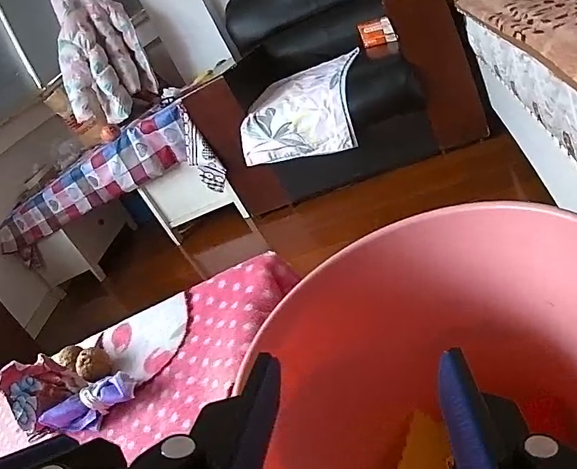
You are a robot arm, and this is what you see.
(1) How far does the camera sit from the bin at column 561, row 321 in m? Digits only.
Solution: 0.25
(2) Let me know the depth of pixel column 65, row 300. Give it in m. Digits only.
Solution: 2.14
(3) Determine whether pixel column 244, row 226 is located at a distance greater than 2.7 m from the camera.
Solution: no
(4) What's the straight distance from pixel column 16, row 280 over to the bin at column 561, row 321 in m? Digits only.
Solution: 2.34
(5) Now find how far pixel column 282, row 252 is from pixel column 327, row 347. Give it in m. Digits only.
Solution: 1.15
